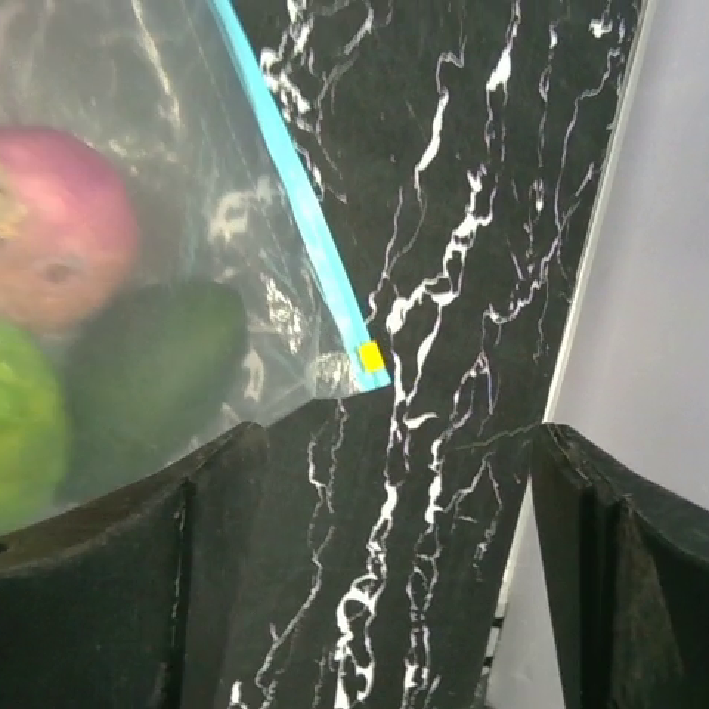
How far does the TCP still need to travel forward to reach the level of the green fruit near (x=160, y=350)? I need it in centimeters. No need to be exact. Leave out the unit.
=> 10
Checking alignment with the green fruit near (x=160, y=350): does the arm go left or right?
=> left
